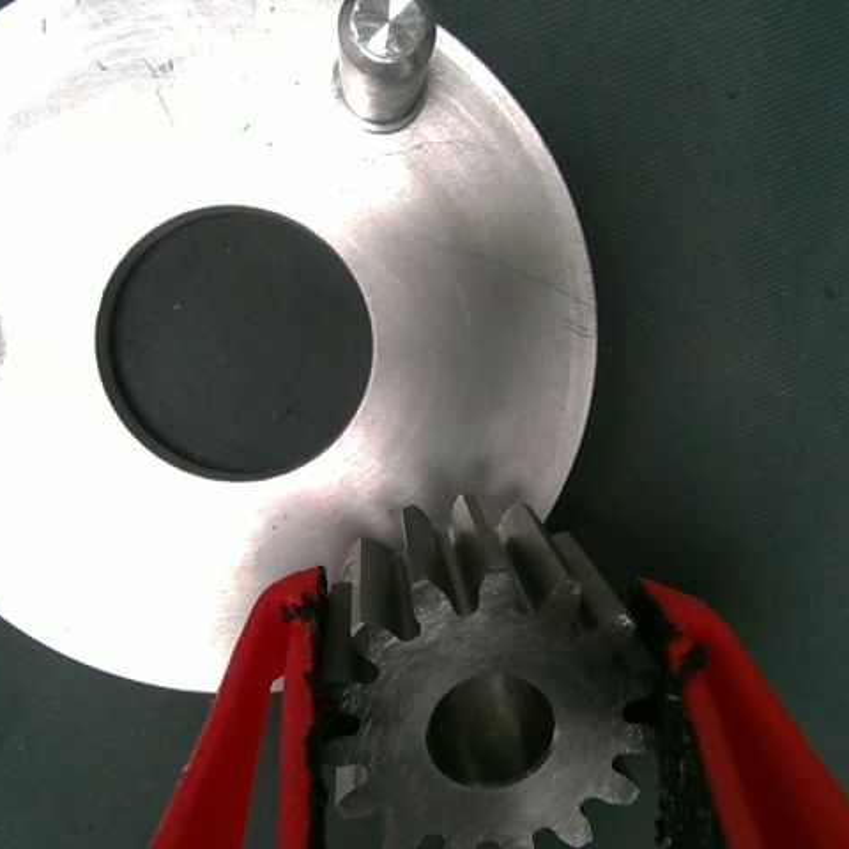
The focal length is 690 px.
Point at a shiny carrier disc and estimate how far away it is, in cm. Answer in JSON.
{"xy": [64, 160], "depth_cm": 11.5}
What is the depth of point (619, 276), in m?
0.134
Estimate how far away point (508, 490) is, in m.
0.132
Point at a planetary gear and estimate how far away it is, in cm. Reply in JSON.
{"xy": [490, 708], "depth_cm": 8.5}
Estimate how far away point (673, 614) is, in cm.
8.1
